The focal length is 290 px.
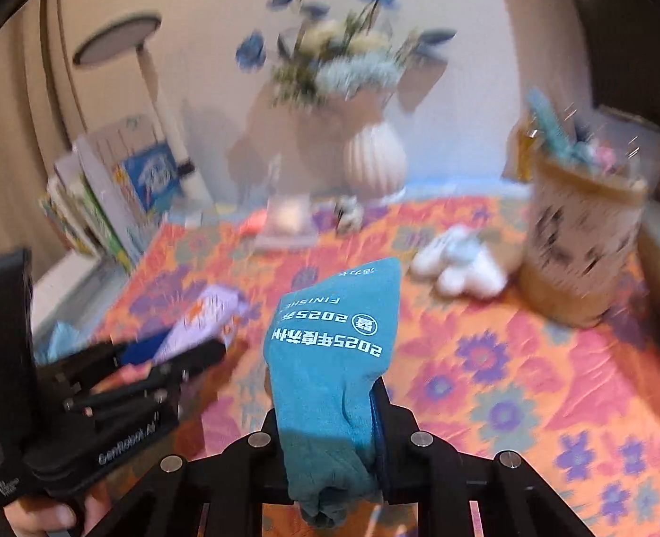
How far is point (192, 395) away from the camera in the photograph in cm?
20.7

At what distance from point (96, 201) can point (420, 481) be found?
603 millimetres

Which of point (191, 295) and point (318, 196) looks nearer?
point (191, 295)

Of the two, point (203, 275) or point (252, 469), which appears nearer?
point (252, 469)

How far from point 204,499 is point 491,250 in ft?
0.772

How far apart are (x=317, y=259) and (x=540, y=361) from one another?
0.243m

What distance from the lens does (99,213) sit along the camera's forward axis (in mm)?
420

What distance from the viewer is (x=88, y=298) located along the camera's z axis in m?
0.396

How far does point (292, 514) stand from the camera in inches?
4.64

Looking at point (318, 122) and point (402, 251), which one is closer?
point (402, 251)

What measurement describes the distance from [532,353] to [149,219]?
61.9cm

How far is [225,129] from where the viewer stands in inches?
20.02

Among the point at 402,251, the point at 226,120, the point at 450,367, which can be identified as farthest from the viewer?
the point at 226,120

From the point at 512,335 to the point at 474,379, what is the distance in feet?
0.165

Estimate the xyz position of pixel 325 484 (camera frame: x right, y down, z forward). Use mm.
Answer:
(-2, 57, 62)

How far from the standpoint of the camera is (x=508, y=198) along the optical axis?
346mm

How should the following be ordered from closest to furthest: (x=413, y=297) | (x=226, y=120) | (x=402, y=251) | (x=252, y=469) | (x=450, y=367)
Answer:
(x=252, y=469) → (x=450, y=367) → (x=413, y=297) → (x=402, y=251) → (x=226, y=120)

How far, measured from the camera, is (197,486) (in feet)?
0.185

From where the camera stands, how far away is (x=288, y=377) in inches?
3.60

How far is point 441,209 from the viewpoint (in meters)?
0.357

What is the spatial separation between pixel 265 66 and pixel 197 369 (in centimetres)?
50.1

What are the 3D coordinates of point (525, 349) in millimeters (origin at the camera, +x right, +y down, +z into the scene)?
(139, 52, 168)

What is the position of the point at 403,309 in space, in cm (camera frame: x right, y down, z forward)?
(6.0, 3.3, 23.2)
